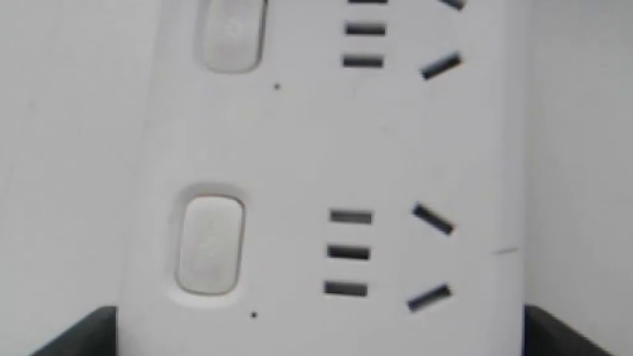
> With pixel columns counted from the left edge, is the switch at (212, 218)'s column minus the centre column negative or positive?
negative
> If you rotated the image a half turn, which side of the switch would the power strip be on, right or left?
left
